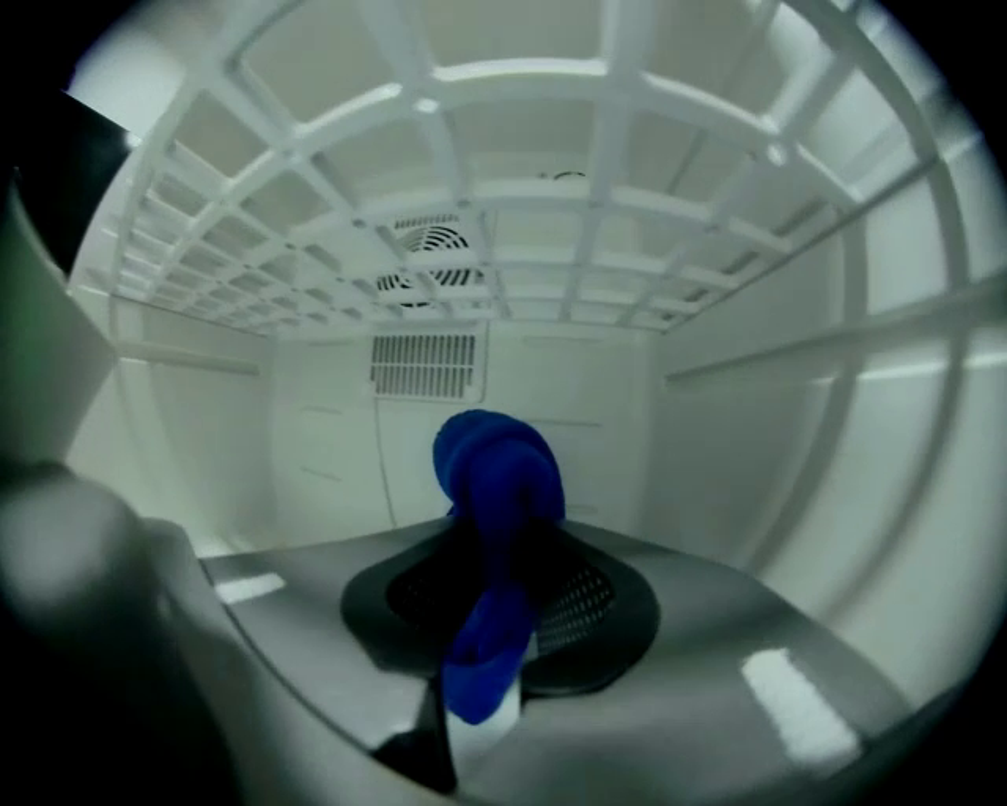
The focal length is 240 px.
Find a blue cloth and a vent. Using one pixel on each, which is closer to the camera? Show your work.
Blue cloth: pixel (497, 471), depth ~ 9.5 cm
Vent: pixel (417, 367), depth ~ 18.0 cm
Comparison: 9.5 < 18.0
Closer: blue cloth
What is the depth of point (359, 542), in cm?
6.3
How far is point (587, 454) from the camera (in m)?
0.16
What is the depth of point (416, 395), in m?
0.18
